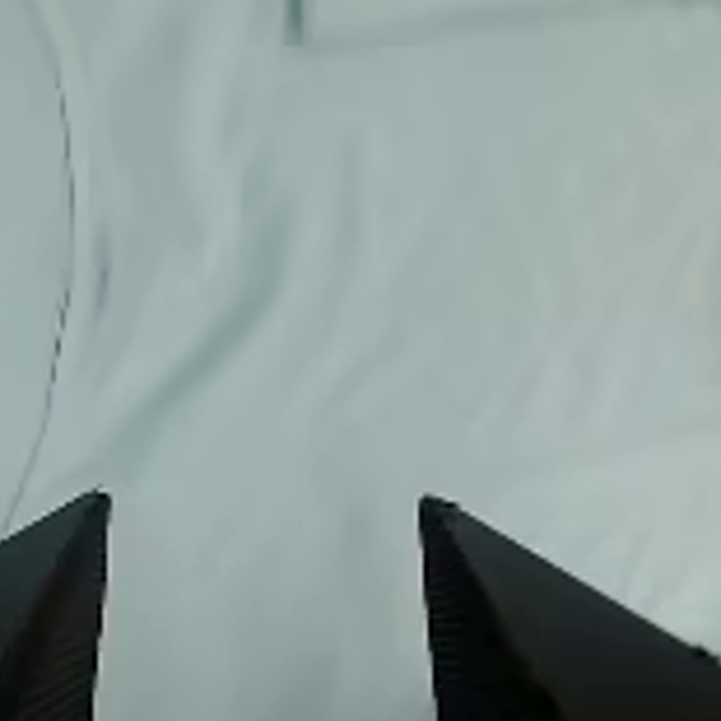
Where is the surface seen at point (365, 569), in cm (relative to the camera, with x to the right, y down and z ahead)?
(0.2, 7.3, 39.3)

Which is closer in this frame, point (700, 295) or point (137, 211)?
point (137, 211)

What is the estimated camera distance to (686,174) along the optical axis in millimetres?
389

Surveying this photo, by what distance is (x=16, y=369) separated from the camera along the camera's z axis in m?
0.28

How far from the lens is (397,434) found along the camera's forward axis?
36.9cm

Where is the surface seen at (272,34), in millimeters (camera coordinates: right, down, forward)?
(-22, -81, 276)

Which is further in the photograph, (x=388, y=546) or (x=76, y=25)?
(x=388, y=546)

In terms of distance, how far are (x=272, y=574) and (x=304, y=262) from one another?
11.3cm

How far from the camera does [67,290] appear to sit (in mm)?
277

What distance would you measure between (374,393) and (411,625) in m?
0.11

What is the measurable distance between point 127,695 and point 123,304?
14.1 cm

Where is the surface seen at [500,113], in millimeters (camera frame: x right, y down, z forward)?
(40, -72, 329)

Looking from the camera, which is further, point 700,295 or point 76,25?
point 700,295

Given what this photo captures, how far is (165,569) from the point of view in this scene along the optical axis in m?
0.34

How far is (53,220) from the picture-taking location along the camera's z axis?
0.27 m

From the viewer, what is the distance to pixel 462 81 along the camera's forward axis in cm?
31.6

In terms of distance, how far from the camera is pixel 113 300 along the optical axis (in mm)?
284

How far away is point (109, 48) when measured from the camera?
254 millimetres

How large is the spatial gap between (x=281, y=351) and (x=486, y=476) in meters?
0.12

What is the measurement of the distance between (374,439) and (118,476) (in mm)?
90
